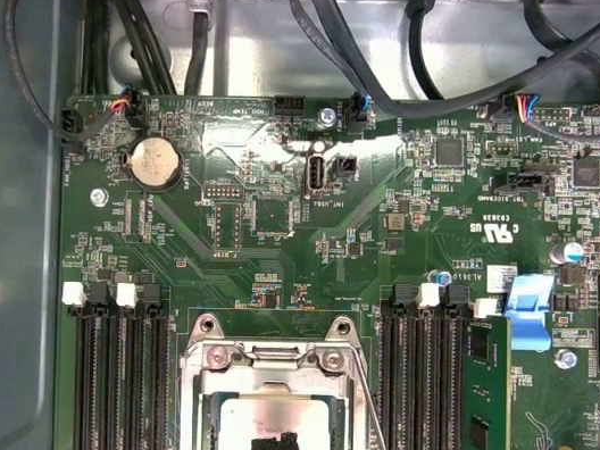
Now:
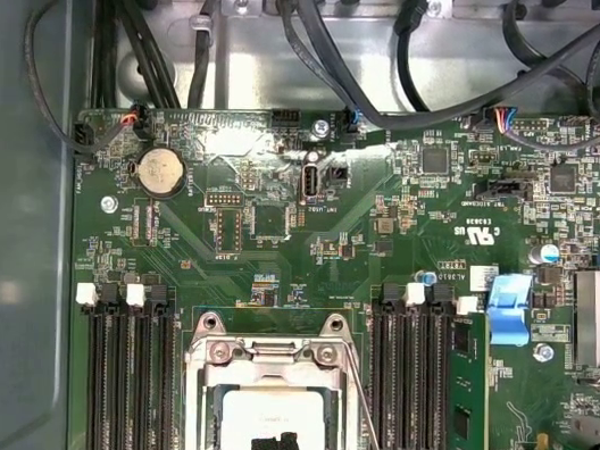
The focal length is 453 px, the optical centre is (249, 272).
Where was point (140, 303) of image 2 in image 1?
[131, 304]
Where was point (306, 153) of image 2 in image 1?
[311, 144]
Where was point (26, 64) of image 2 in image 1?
[7, 42]
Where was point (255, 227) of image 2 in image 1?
[256, 223]
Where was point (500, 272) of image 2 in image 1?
[519, 272]
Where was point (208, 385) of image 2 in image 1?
[205, 393]
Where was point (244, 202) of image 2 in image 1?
[245, 196]
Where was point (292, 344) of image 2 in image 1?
[296, 349]
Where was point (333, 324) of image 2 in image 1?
[340, 327]
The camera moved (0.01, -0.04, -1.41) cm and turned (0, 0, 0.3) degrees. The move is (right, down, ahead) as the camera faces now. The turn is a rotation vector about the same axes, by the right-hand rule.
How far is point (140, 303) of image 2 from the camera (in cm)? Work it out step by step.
In image 1: (131, 304)
Lens distortion: small
Without the rotation = (131, 304) rotated by (0, 0, -0.3) degrees = (131, 305)
Parallax in x = 131 - 140 = -9 px, too small to triangulate
Depth ~ 18.4 cm
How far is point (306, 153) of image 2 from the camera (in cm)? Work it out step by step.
In image 1: (311, 144)
Lens distortion: small
Without the rotation = (311, 144) rotated by (0, 0, -0.3) degrees = (310, 144)
Parallax in y = 144 - 153 = -9 px, too small to triangulate
Depth ~ 19.6 cm
